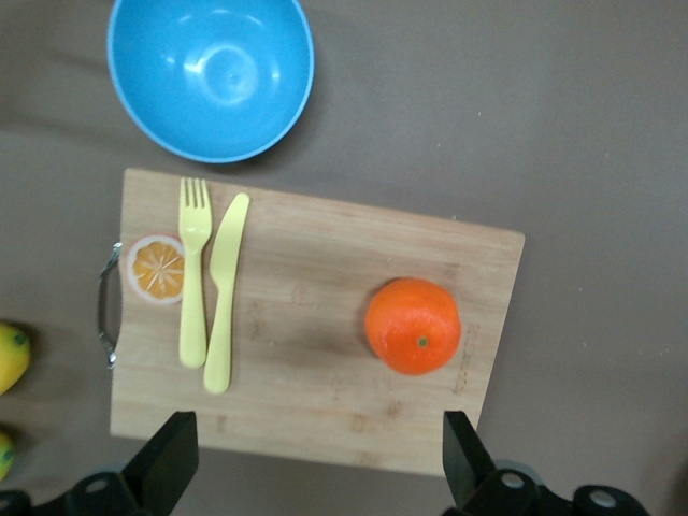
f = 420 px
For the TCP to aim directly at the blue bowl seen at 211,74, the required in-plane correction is 9 cm to the left and 19 cm up.
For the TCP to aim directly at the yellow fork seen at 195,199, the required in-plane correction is 11 cm to the left and 10 cm up.
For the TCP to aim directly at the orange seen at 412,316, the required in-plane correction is 6 cm to the right and 1 cm up.
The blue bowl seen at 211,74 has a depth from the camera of 32 cm.
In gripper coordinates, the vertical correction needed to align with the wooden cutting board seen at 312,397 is 8 cm down.
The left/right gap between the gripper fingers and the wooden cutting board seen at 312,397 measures 2 cm to the left.
